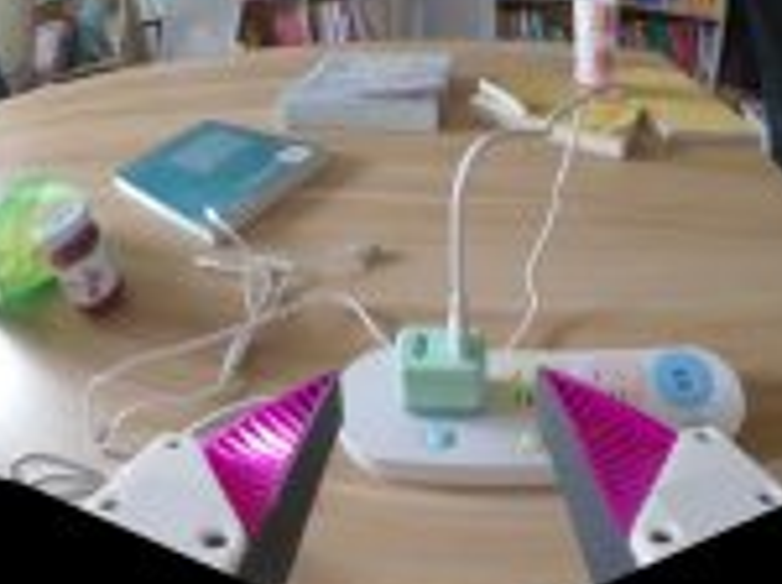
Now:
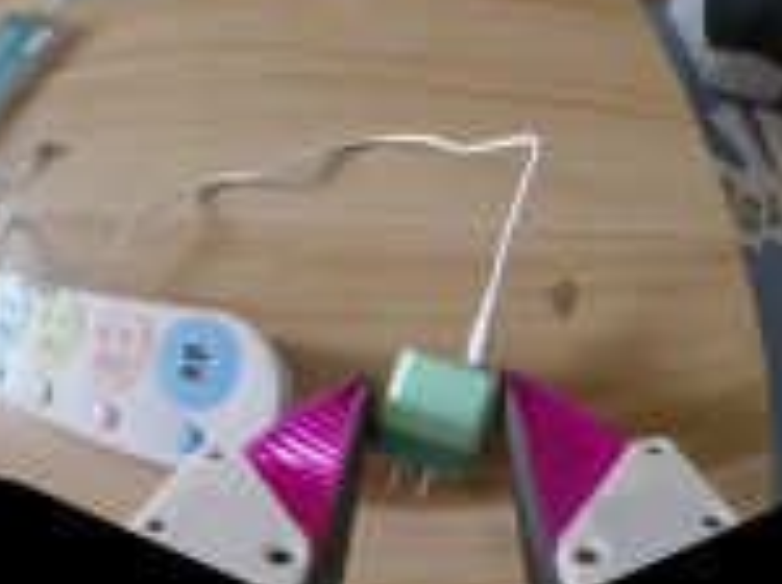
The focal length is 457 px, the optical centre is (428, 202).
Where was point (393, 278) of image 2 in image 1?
[738, 333]
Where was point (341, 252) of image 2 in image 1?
[704, 323]
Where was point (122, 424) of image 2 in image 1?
hidden
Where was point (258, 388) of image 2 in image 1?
[728, 383]
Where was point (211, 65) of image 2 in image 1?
[533, 206]
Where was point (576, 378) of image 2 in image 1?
out of view
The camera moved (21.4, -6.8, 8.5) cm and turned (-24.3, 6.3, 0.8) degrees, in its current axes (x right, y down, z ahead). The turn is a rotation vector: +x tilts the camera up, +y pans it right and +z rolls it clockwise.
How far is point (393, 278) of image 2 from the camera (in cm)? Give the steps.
In image 1: (738, 333)
Lens distortion: too large to triangulate
Depth by eye: about 22.2 cm
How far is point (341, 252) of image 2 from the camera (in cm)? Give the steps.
In image 1: (704, 323)
Lens distortion: too large to triangulate
Depth by eye: about 22.9 cm
